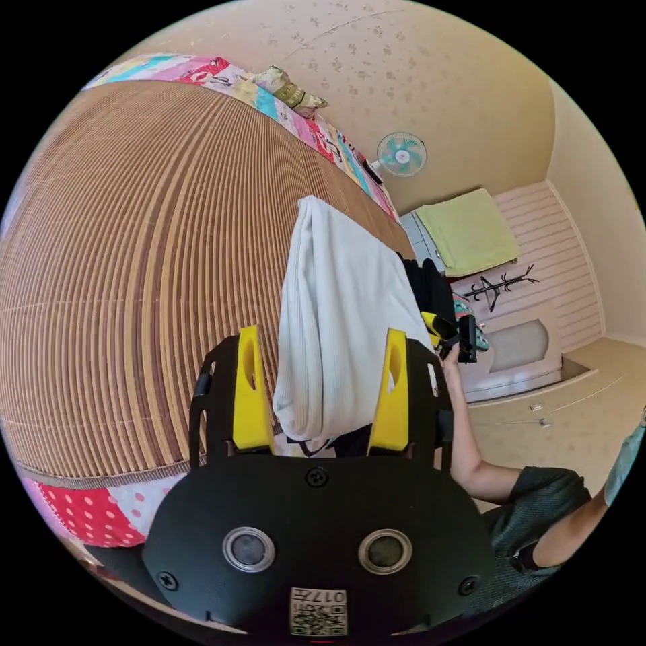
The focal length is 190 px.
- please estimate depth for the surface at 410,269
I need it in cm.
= 75.0
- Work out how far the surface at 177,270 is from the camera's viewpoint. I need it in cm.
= 17.2
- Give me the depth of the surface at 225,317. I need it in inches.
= 8.3
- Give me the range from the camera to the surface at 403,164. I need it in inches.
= 40.3
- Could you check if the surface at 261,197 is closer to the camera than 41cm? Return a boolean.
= True
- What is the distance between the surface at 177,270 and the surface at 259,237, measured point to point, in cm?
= 14.3
